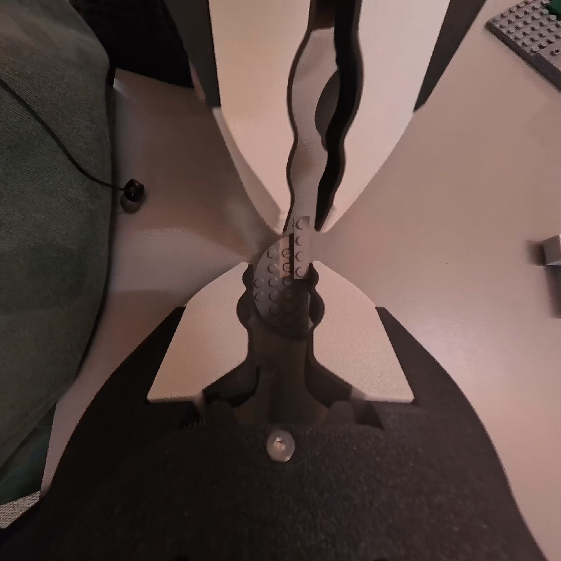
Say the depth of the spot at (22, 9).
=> 0.122 meters
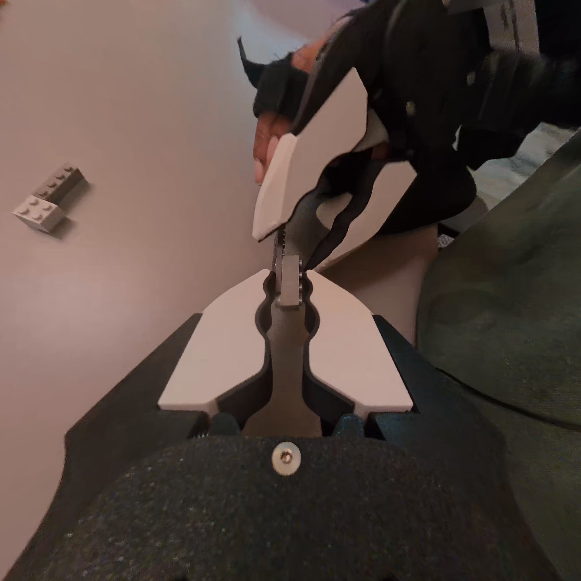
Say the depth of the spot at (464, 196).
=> 0.265 meters
